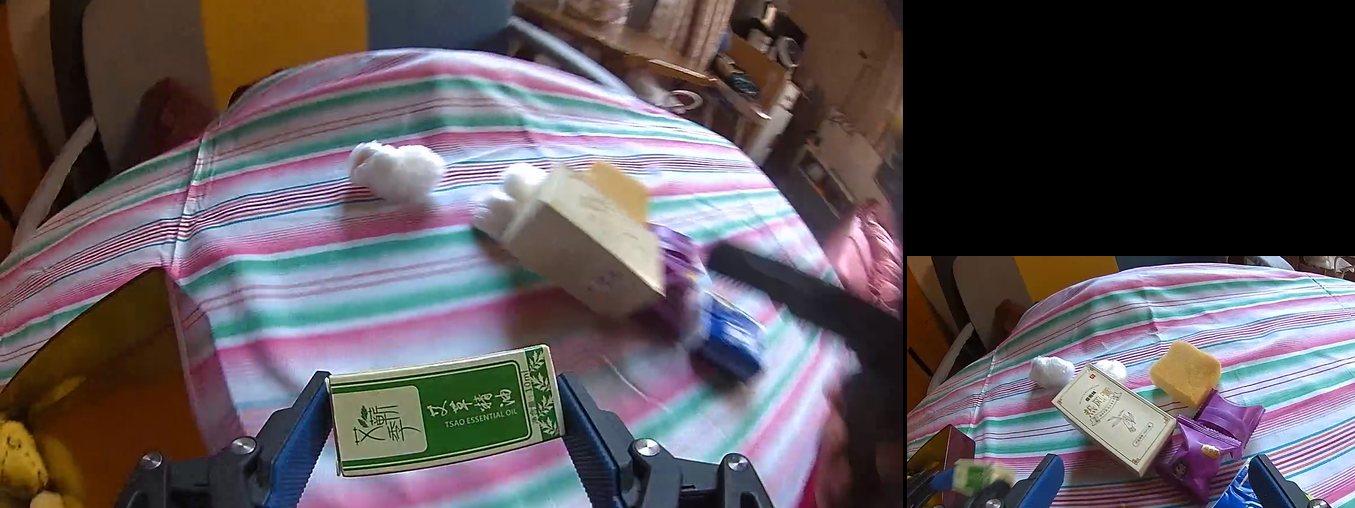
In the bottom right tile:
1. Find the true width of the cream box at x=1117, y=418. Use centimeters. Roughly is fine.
Maybe 5 cm.
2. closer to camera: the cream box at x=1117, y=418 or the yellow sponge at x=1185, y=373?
The cream box is nearer.
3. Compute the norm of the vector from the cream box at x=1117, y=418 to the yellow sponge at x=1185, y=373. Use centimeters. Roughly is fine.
Approximately 8 cm.
